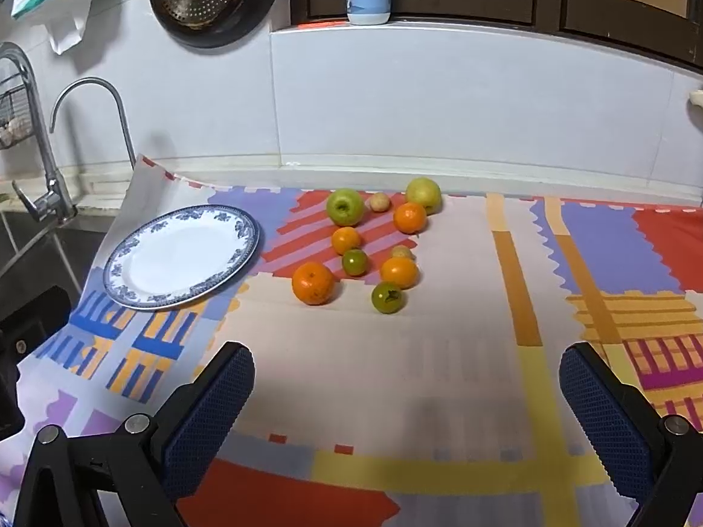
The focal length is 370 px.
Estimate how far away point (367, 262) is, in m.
0.39
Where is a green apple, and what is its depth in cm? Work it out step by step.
Location: (345, 205)
Edges: (325, 207), (366, 207)
Apparent size = 366 - 325 = 41 px
Physical size ≈ 5.1 cm
Distance = focal length * physical size / apparent size = 370 * 5.1 / 41 = 46.0 cm
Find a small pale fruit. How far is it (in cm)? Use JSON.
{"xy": [380, 201], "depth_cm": 50.0}
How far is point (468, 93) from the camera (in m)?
0.47
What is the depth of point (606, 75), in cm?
43.1
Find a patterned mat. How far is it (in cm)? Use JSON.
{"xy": [461, 362], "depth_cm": 29.8}
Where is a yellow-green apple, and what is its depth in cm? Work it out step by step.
Location: (423, 194)
Edges: (408, 184), (443, 205)
Apparent size = sqrt((443 - 408)^2 + (205 - 184)^2) = 41 px
Physical size ≈ 5.4 cm
Distance = focal length * physical size / apparent size = 370 * 5.4 / 41 = 48.7 cm
